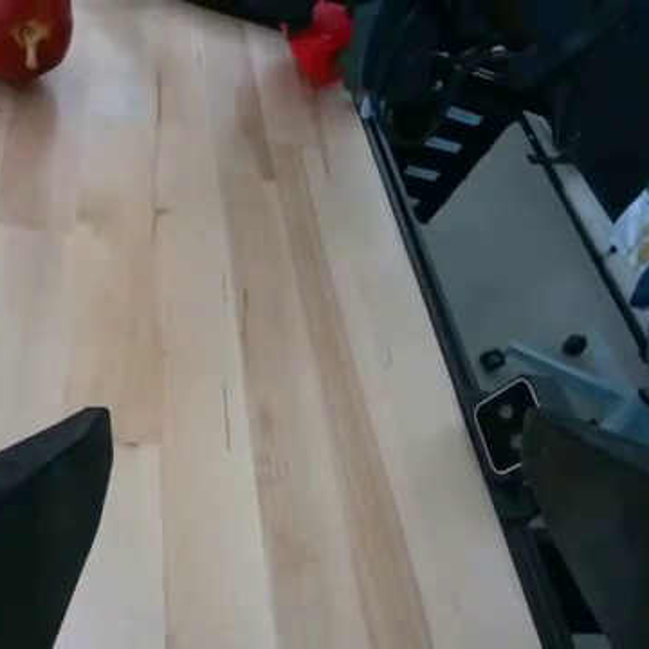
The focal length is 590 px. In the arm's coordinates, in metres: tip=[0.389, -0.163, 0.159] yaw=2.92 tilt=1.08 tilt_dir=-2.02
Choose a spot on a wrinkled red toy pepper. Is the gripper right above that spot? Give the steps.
Wrinkled red toy pepper: pixel (321, 42)
Spot straight below the gripper: (133, 624)
Offset right in the picture ~ 0.075 m
Offset up in the picture ~ 0.424 m
Picture right, in the arm's axes = (cos(yaw), sin(yaw)) = (cos(2.92), sin(2.92)) = (-0.976, 0.220)
Picture up, in the arm's axes = (-sin(yaw), cos(yaw)) = (-0.220, -0.976)
Move = offset right * picture right + offset up * picture up = 0.075 * (-0.976, 0.220) + 0.424 * (-0.220, -0.976) = (-0.166, -0.397) m
Target = tip + move = (0.389, -0.163) + (-0.166, -0.397) = (0.223, -0.560) m
Distance to move = sqrt((-0.166)**2 + (-0.397)**2) = 0.430 m
Lined up (within 0.02 m)? 0.430 >= 0.02, so no
